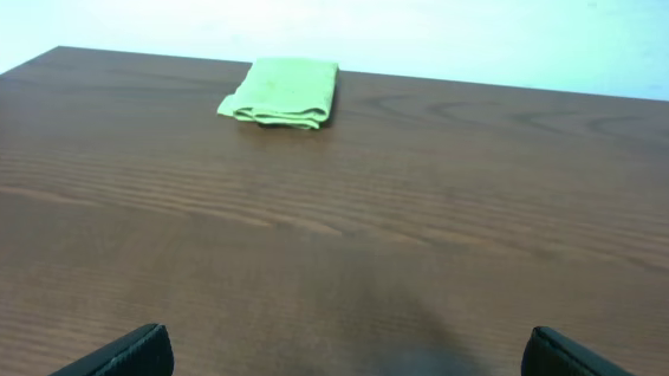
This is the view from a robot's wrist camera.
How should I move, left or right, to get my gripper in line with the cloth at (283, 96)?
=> left
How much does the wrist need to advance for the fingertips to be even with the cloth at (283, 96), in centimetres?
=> 39.8 cm
